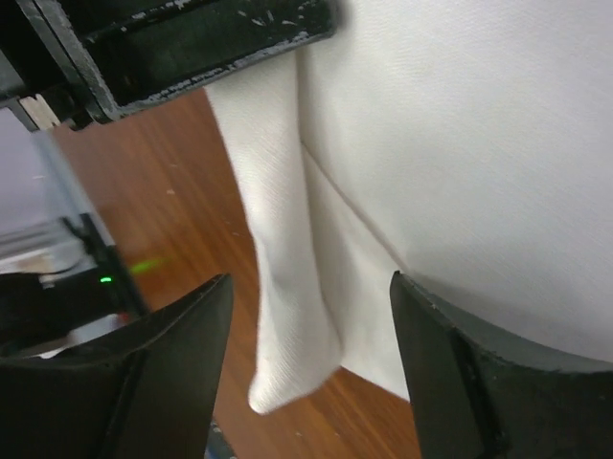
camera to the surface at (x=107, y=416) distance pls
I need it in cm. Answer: I'd estimate 6.0 cm.
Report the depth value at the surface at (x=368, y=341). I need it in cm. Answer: Maybe 18.4 cm.
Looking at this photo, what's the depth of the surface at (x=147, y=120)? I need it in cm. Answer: Looks like 28.5 cm.
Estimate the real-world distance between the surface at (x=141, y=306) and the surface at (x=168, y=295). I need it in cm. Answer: approx 8.9 cm
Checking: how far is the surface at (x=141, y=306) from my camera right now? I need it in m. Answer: Depth: 0.440 m.
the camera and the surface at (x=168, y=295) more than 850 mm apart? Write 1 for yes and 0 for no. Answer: 0
